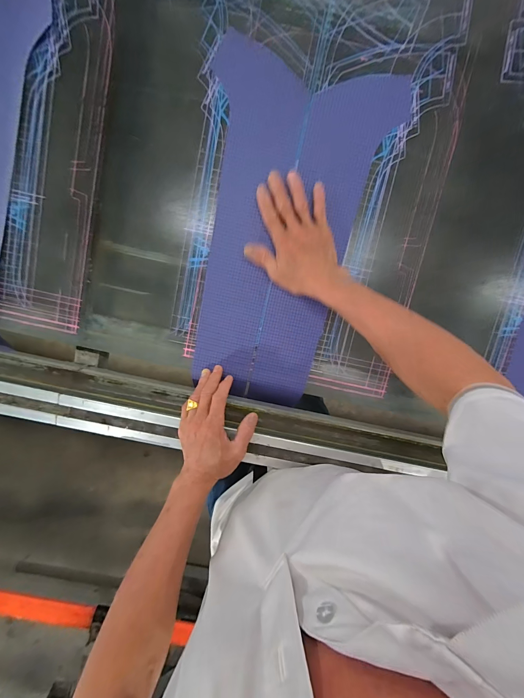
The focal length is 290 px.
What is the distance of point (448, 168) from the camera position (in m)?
0.404

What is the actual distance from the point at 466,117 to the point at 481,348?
0.328 meters

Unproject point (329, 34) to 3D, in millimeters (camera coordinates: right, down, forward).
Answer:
(90, -414, 379)

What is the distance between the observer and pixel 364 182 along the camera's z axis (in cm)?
40.8

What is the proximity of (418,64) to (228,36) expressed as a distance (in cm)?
25.6

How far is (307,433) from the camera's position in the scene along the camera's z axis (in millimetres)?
454

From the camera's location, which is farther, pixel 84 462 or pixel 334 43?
pixel 84 462

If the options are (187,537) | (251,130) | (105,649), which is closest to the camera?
(105,649)

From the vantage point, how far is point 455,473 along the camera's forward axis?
9.25 inches

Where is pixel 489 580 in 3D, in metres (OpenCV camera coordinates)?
(0.129, 0.132, 0.164)

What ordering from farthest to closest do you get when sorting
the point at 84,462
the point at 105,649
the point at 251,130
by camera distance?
the point at 84,462 > the point at 251,130 > the point at 105,649

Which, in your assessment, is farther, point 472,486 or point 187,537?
point 187,537

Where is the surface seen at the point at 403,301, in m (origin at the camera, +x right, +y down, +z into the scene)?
(0.212, -0.072, 0.432)

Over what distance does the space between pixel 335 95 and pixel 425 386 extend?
1.315 ft

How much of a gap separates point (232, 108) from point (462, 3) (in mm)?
325

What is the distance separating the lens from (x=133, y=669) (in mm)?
267

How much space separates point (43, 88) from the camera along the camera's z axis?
1.255ft

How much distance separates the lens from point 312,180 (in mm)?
403

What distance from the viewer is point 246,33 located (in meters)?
0.378

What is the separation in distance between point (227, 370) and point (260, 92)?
391 mm

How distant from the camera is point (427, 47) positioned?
0.384 metres

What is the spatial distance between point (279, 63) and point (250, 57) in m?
0.038

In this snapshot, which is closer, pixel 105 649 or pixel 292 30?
pixel 105 649
